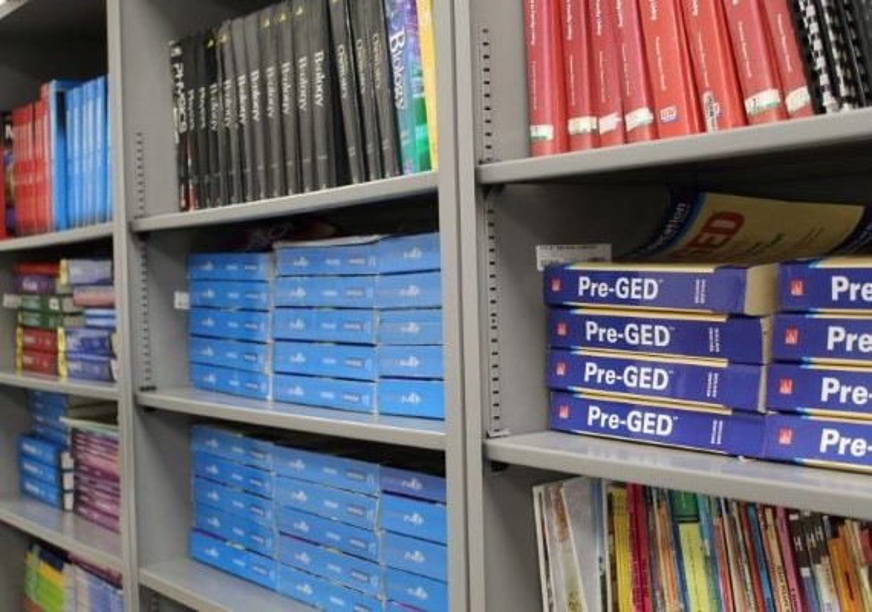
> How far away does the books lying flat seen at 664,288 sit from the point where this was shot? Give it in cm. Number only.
164.3
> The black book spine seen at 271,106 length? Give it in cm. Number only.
28.5
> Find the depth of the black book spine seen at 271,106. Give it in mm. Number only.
2154
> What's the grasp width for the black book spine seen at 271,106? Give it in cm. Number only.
2.5
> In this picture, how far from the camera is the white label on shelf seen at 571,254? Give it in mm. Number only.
1822
